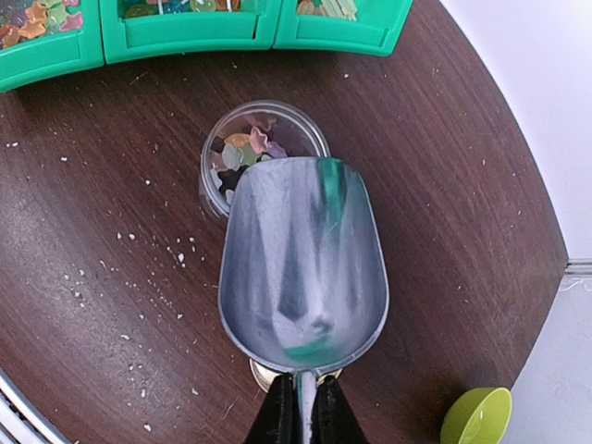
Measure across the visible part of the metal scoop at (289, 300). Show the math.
Physical size ~ 5.5 cm
Endpoints: (219, 300), (388, 300)
Apparent size = 388 - 219 = 169 px
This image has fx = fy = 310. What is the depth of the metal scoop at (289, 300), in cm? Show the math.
Depth = focal length * physical size / apparent size = 310 * 5.5 / 169 = 10.1 cm
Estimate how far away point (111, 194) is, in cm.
20.3
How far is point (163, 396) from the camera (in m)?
0.201
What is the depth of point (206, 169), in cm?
18.6
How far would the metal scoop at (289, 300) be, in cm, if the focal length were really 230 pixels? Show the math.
Depth = focal length * physical size / apparent size = 230 * 5.5 / 169 = 7.5 cm
